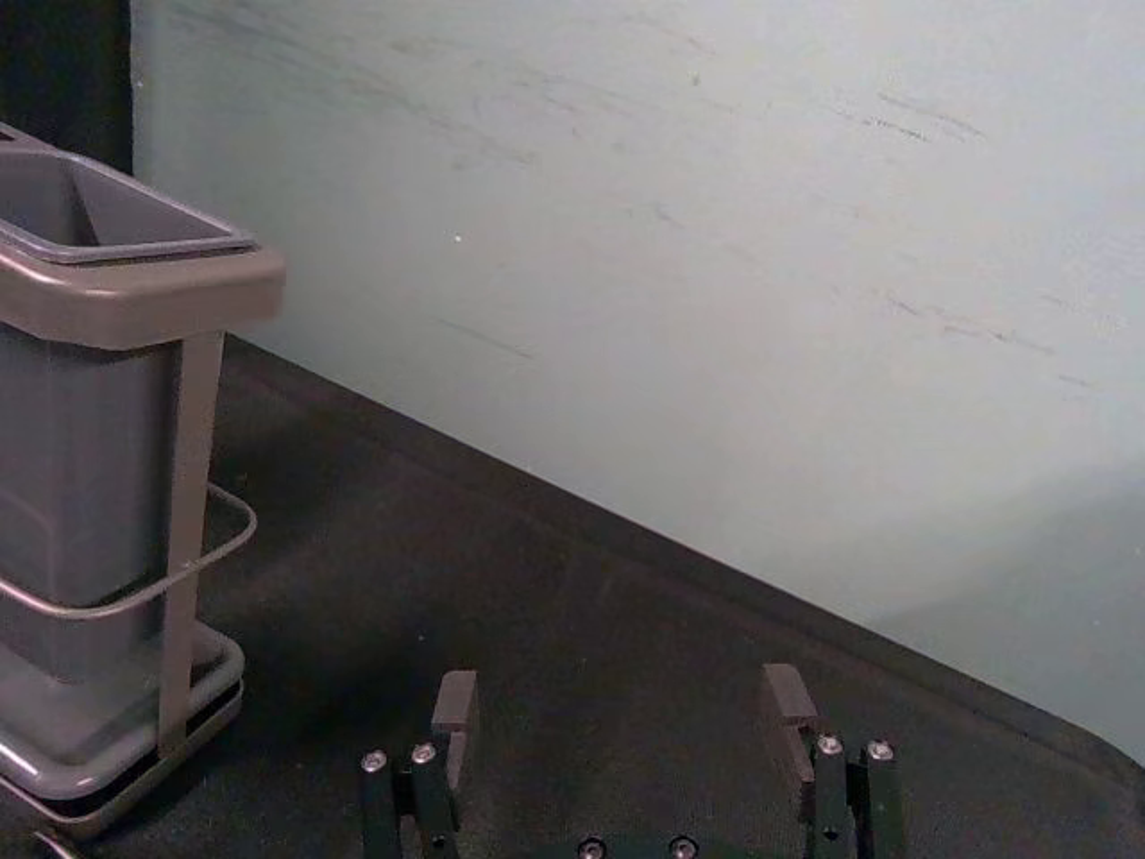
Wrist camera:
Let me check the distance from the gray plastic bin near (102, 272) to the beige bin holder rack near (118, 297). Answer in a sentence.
The distance is about 0.008 meters.
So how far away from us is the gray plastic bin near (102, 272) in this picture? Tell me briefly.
0.130 meters from the camera.
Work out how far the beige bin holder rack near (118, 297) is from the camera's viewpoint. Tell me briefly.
Somewhere near 0.127 meters.
